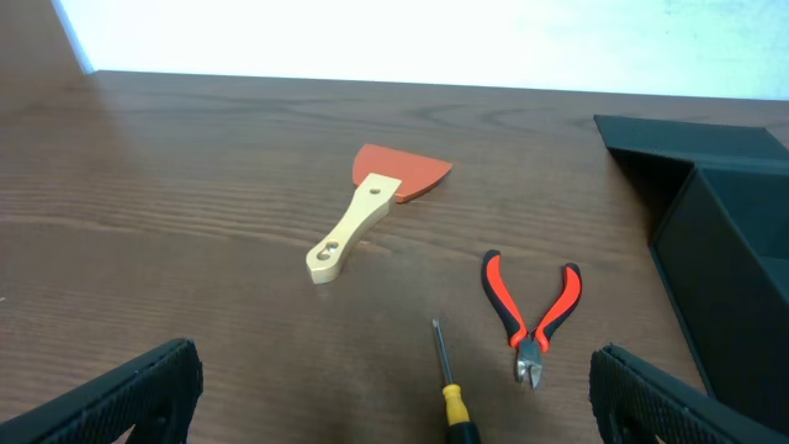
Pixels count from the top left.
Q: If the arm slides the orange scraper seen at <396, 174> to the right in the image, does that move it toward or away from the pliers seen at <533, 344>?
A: toward
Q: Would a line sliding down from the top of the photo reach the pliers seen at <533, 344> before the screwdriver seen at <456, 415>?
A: yes
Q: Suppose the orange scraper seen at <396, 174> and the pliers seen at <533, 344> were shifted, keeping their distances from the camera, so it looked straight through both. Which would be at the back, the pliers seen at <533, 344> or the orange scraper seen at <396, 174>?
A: the orange scraper
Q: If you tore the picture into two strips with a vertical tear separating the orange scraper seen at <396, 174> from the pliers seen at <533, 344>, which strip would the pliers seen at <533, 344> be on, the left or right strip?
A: right
